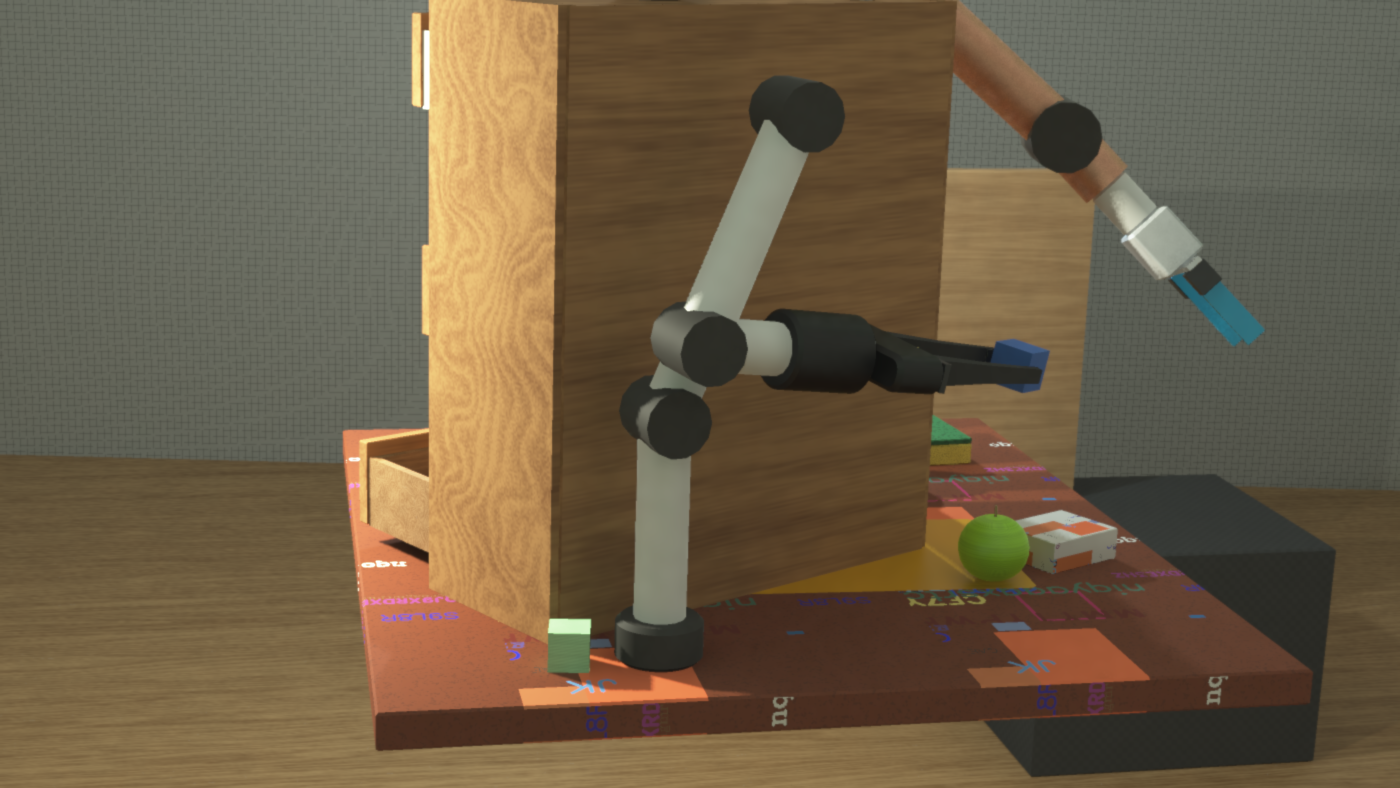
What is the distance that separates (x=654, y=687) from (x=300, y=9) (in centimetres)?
394.8

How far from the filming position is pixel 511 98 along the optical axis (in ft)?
5.114

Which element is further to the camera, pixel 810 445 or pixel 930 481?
pixel 930 481

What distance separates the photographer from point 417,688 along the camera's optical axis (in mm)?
1520

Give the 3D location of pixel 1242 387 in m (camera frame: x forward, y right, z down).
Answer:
(5.436, 1.445, -0.017)

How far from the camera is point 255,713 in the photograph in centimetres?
377.5

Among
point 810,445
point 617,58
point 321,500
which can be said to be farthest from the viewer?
point 321,500

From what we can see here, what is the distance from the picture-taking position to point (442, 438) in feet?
5.556

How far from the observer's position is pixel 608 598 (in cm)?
164.4

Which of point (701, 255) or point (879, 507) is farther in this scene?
point (879, 507)

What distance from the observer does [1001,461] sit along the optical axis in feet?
7.220

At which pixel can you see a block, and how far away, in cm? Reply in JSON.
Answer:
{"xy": [569, 645], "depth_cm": 155.5}

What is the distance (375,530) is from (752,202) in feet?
1.920

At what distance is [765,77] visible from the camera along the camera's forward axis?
1.645 metres

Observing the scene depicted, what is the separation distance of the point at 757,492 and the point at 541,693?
1.002ft

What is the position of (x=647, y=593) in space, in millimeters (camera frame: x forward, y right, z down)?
(1566, -40, 153)

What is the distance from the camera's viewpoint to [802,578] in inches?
70.51

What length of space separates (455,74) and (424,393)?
3.844 meters
